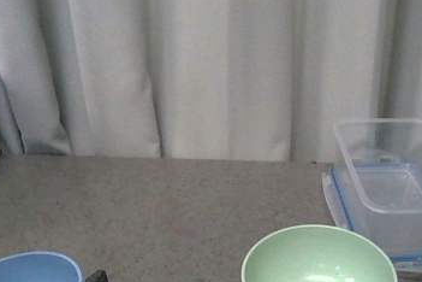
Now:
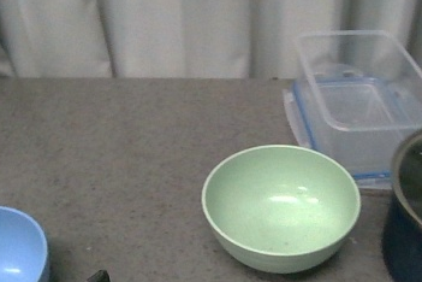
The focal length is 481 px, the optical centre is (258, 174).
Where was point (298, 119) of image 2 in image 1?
[336, 202]
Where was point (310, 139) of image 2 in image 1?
[348, 220]
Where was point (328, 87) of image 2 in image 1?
[366, 171]
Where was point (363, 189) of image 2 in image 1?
[401, 272]
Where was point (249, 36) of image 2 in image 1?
[290, 122]
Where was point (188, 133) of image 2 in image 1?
[229, 211]
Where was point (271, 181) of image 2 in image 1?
[308, 260]
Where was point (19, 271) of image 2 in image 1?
out of view
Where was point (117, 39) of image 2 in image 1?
[167, 122]
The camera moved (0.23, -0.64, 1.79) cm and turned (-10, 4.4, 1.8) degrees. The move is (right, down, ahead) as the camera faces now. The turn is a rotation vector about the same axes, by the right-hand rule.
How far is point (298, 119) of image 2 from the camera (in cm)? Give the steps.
Match in image 1: (336, 202)
Lens distortion: small
With the camera's turn undone = (336, 202) rotated by (10, -4.4, -1.8) degrees = (298, 116)
Disparity in y = 116 - 119 = -3 px, too small to triangulate
Depth ≈ 56.4 cm
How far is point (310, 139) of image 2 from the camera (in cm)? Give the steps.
Match in image 1: (348, 220)
Lens distortion: small
With the camera's turn undone = (348, 220) rotated by (10, -4.4, -1.8) degrees = (310, 134)
Disparity in y = 134 - 139 = -5 px, too small to triangulate
Depth ≈ 52.8 cm
